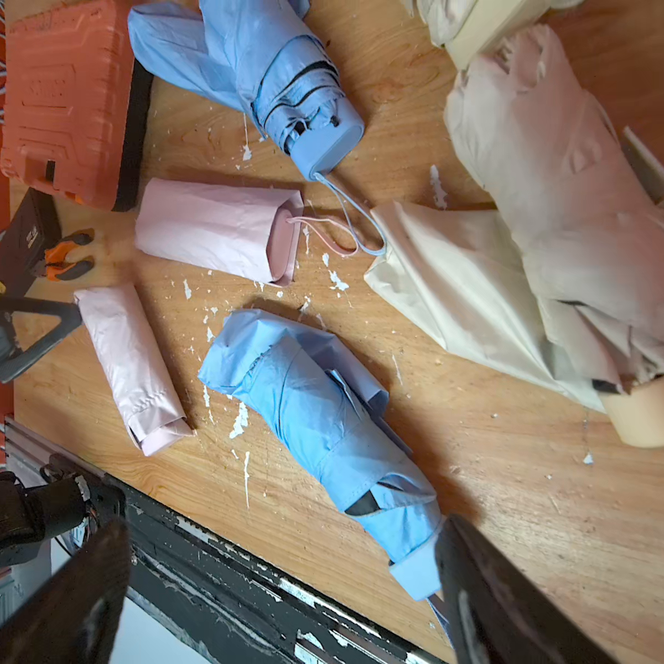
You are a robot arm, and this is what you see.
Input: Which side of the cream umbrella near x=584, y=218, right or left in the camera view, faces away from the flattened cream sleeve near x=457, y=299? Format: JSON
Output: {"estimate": "right"}
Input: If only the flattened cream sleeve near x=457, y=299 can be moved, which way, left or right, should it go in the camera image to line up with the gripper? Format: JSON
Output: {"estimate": "left"}
